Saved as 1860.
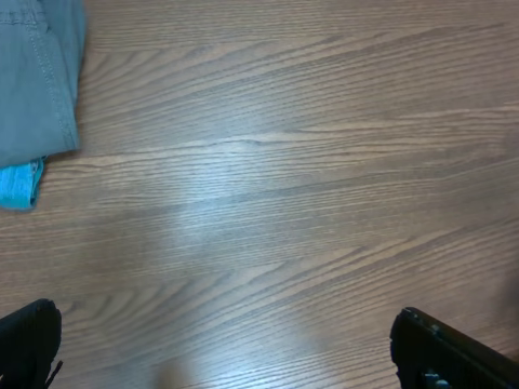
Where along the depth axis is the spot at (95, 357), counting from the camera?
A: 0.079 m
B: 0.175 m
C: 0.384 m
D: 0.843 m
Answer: C
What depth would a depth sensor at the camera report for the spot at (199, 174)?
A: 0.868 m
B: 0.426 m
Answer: B
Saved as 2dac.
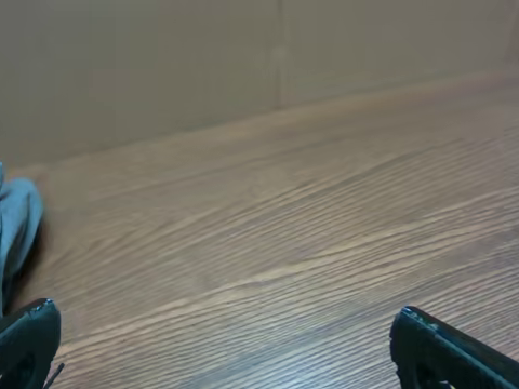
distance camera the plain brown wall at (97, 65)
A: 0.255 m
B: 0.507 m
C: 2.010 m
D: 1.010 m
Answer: B
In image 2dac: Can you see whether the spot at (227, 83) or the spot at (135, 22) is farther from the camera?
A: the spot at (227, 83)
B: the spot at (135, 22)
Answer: A
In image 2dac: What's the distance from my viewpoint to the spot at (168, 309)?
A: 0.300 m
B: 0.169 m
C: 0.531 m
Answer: A
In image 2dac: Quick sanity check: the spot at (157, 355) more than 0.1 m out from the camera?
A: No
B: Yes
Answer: B
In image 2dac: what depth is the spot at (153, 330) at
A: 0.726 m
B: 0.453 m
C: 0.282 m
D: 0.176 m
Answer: C
